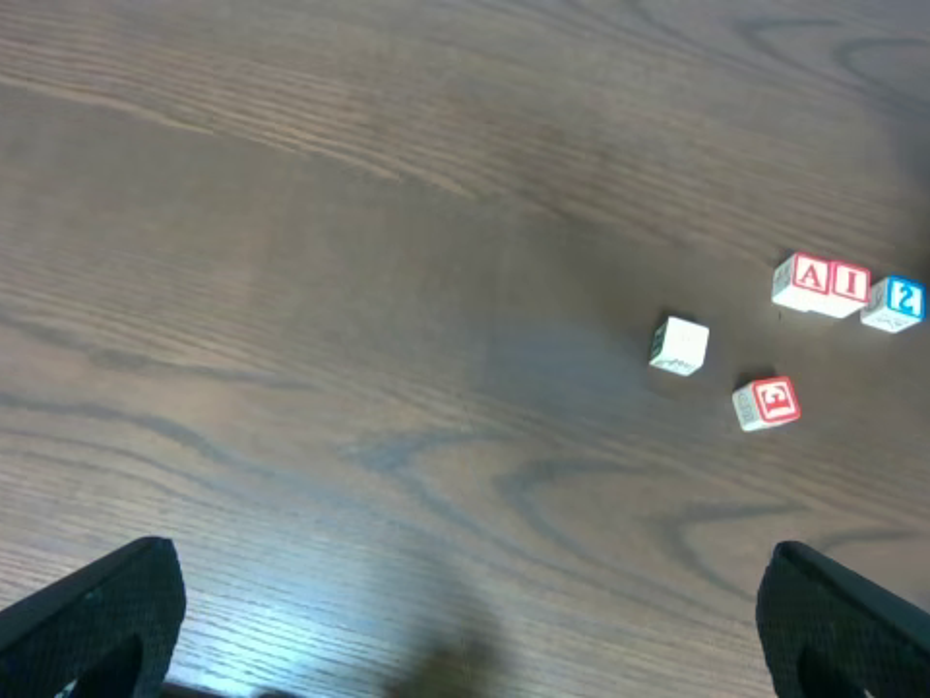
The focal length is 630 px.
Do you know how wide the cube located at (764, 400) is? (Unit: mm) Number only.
41
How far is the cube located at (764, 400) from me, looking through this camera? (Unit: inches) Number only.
17.2
